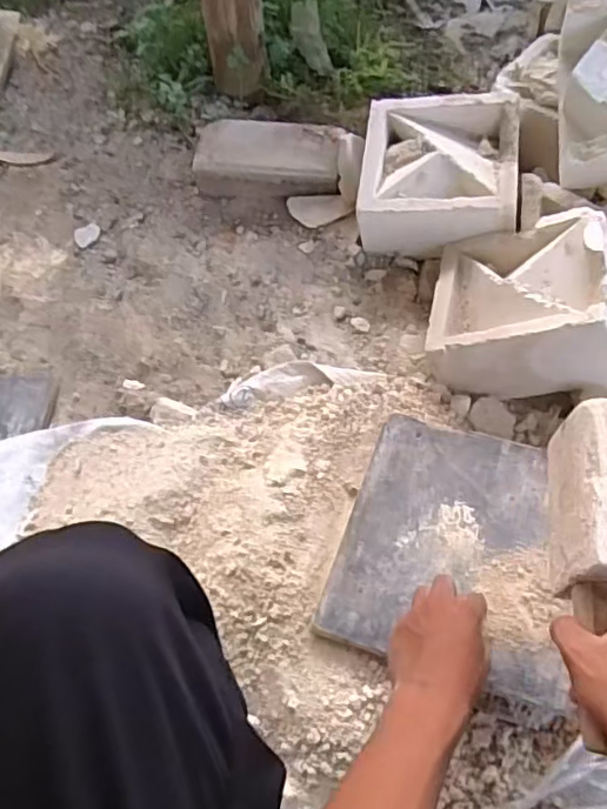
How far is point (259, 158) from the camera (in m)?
0.957
